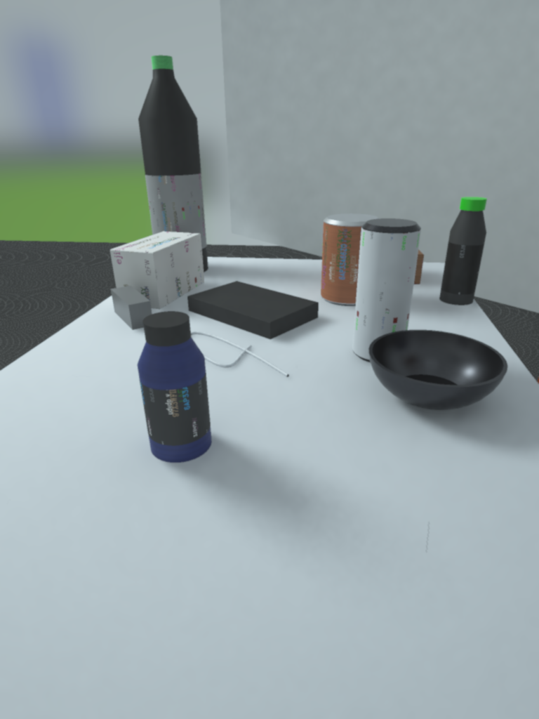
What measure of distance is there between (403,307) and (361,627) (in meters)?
0.290

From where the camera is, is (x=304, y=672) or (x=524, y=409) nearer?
(x=304, y=672)

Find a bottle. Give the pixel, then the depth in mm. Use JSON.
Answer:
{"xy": [172, 156], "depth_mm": 670}

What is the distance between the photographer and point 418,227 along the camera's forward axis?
0.403 meters

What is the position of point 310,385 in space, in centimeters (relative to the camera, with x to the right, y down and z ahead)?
(3.8, 2.4, 41.7)

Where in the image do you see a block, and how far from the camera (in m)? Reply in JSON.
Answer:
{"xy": [130, 306], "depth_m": 0.531}

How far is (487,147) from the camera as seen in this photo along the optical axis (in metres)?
3.009

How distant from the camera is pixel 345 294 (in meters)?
0.598

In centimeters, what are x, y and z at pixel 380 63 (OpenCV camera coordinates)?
(84.5, -226.1, 345.4)

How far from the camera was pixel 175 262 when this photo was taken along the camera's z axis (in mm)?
626

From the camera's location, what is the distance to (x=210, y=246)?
197.86 inches

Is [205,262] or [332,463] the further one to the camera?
[205,262]

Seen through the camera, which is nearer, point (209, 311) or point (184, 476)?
point (184, 476)

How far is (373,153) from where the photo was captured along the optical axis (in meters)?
3.730

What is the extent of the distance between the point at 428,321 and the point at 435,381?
0.165m

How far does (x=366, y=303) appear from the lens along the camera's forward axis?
43.1 cm

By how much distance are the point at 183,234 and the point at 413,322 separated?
36.1 cm

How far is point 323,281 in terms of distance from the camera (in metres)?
0.615

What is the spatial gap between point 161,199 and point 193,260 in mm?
115
